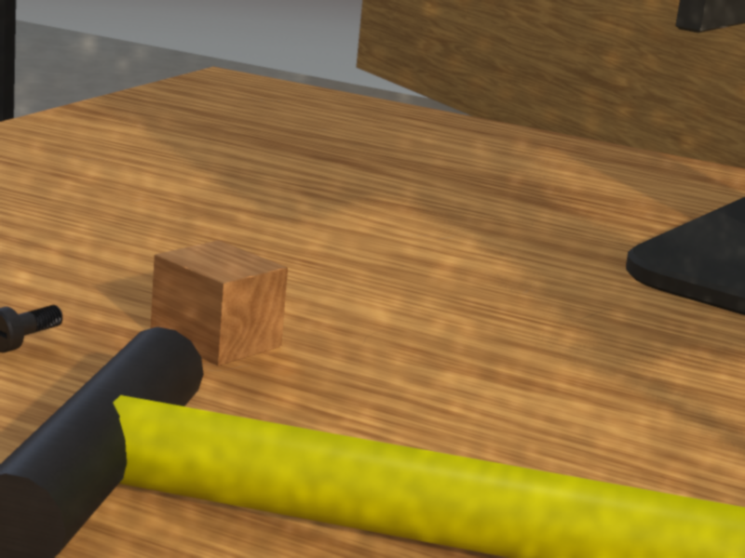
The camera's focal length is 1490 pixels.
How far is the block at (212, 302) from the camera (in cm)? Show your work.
Real size ≈ 4.7 cm
Edge pixels: (151, 299), (284, 306)
Size in pixels = sqrt((284 - 151)^2 + (306 - 299)^2) = 133 px
Depth = focal length * real size / size in pixels = 1490 * 4.7 / 133 = 52.7 cm
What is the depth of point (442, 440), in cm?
47.3
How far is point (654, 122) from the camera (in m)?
4.393
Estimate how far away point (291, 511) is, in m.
0.405
